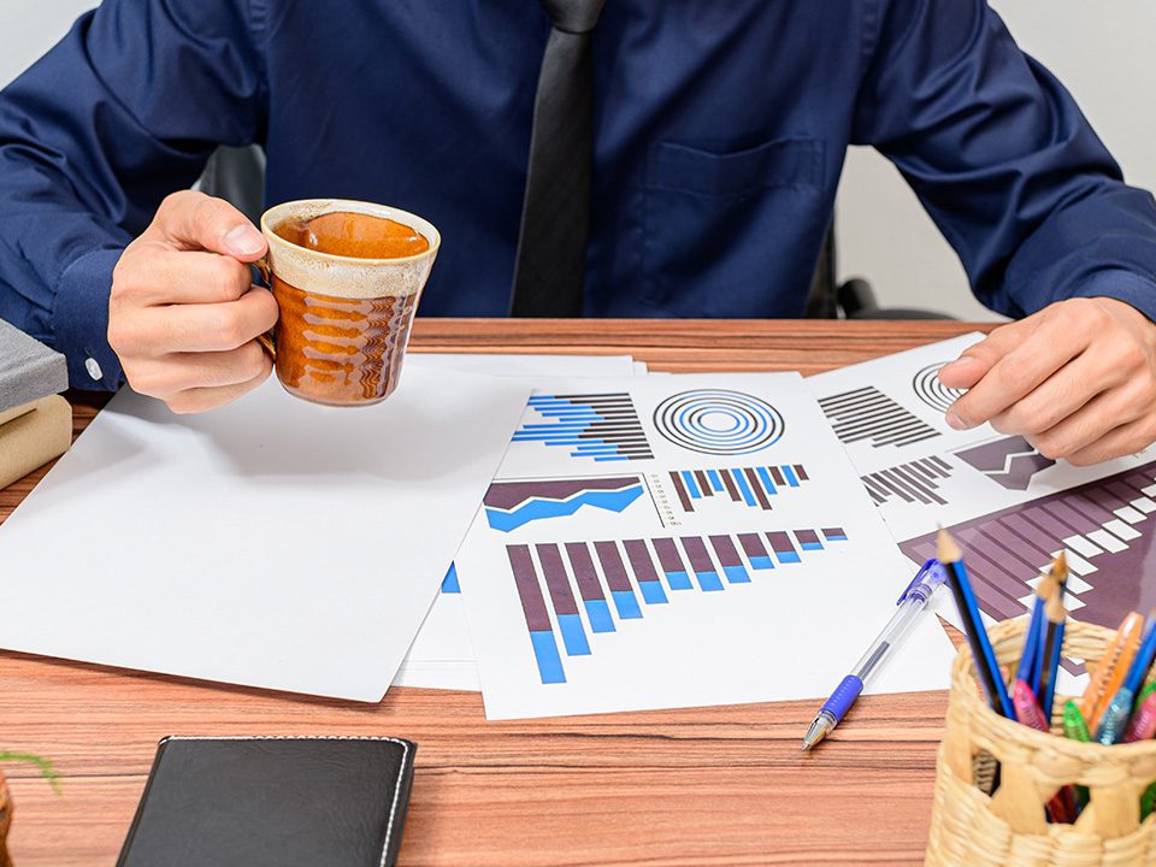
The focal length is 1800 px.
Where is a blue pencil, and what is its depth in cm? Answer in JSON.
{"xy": [974, 626], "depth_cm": 61.4}
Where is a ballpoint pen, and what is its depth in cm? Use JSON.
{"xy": [876, 652], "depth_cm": 80.5}
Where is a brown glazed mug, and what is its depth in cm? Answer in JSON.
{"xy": [344, 295], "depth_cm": 83.1}
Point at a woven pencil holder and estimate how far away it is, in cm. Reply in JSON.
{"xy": [1047, 773], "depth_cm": 61.0}
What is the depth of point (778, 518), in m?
0.91
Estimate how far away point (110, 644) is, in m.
0.79
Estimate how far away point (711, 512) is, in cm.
91.8
